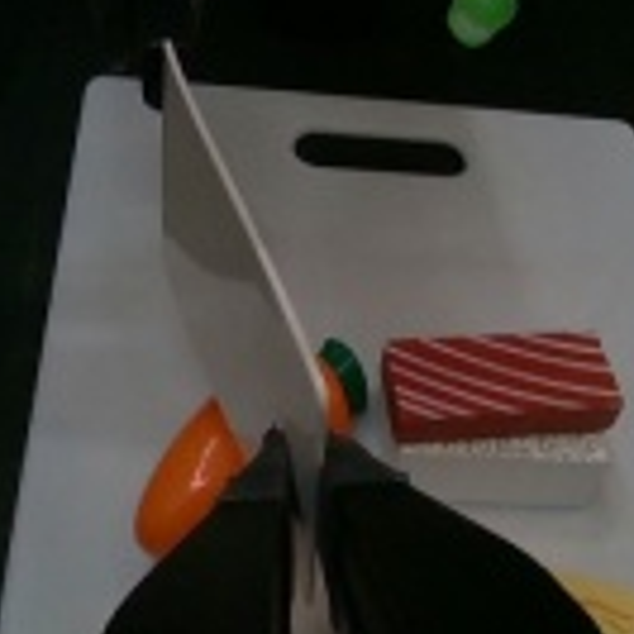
does the point at column 579, row 302 sit closer to the lens than the point at column 488, row 455 does

No.

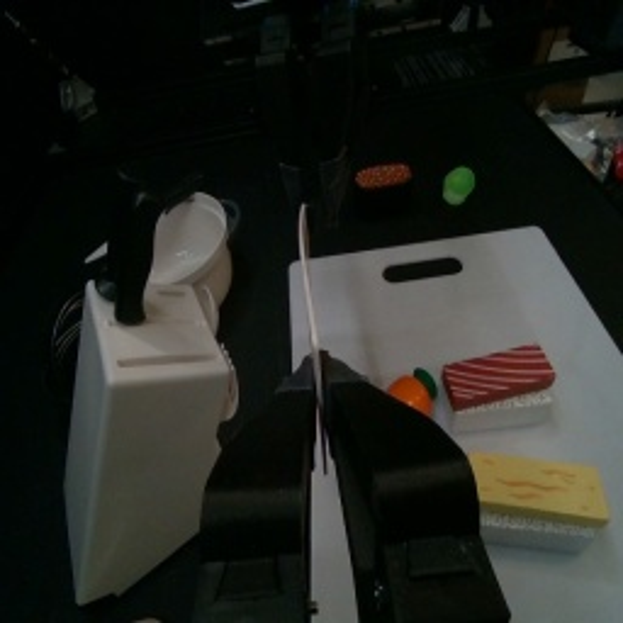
does the point at column 553, row 529 sit closer to the lens than the point at column 208, row 529 does

No.

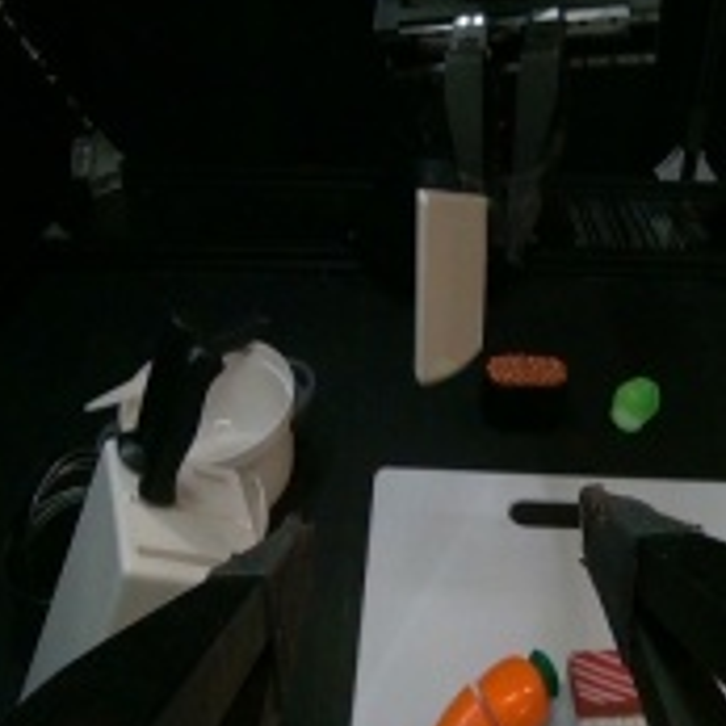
does the point at column 526, row 618 sit closer to the lens than the point at column 115, row 606 does

No.

